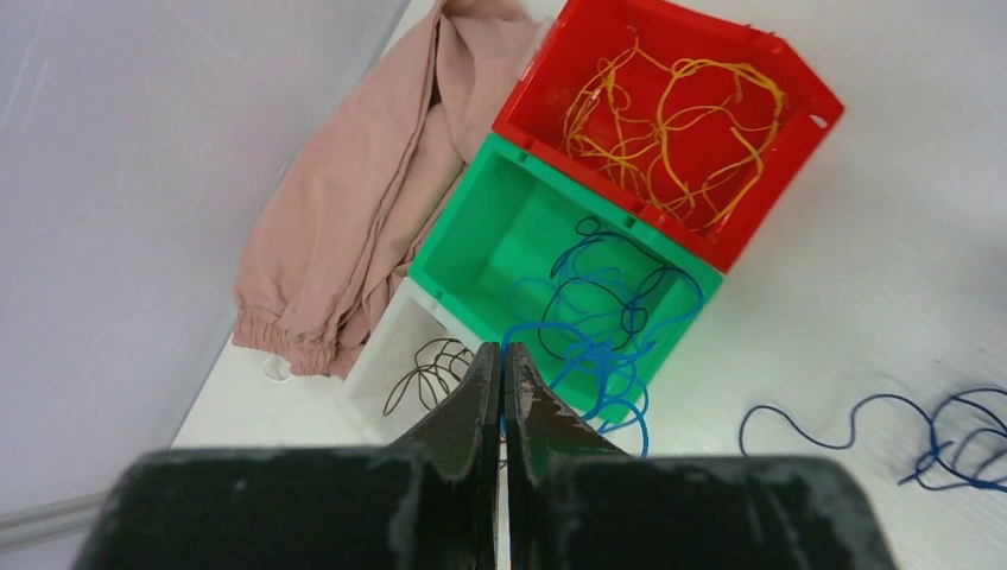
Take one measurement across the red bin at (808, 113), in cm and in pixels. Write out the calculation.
True size: about 18.0 cm
Edge pixels: (551, 32), (790, 179)
Apparent size = sqrt((790 - 551)^2 + (179 - 32)^2) = 281 px
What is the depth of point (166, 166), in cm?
46.9
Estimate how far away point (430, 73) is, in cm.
41.1
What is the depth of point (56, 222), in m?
0.43
